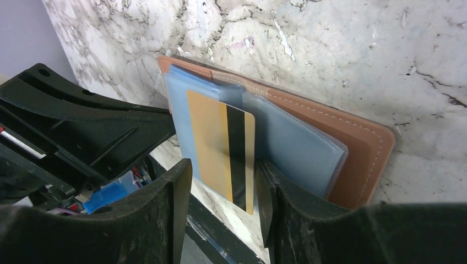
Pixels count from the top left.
Report fingertip-to-gold card range. (Unit: cm) Reply in plain English.
About 2.5 cm from the gold card.
